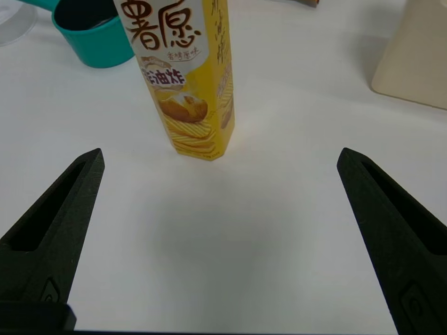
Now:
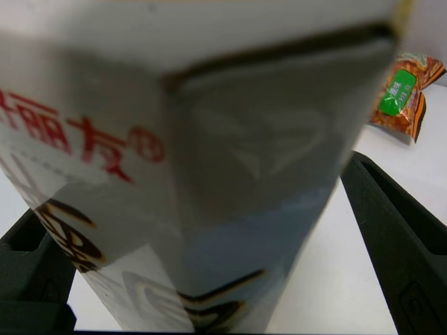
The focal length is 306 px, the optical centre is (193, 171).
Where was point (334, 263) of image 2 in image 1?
[271, 81]
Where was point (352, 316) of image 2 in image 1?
[282, 103]
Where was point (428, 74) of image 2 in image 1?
out of view
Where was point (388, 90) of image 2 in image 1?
out of view
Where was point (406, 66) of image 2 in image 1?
out of view
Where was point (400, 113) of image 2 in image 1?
out of view
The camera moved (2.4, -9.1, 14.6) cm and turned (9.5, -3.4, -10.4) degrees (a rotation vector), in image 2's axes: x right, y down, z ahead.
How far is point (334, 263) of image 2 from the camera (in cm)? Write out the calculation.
In image 1: (271, 81)
Lens distortion: small
Without the rotation = (271, 81) rotated by (-9.5, 3.4, 10.4) degrees = (298, 149)
Shift in y = 149 - 263 = -114 px
Pixels from centre = 149 - 171 = -22 px
Depth = (focal length * move down - pixels from centre * move ahead) / shift = (306 * (-9.1) - (-22) * 14.6) / (-114) = (-2784.6 - (-321.2)) / (-114) = -2463.4 / (-114) = 21.6 cm
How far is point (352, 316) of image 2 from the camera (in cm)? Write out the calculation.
In image 1: (282, 103)
Lens distortion: small
Without the rotation = (282, 103) rotated by (-9.5, 3.4, 10.4) degrees = (306, 172)
Shift in y = 172 - 316 = -144 px
Pixels from centre = 172 - 171 = 1 px
Depth = (focal length * move down - pixels from centre * move ahead) / shift = (306 * (-9.1) - 1 * 14.6) / (-144) = (-2784.6 - 14.6) / (-144) = -2799.2 / (-144) = 19.4 cm
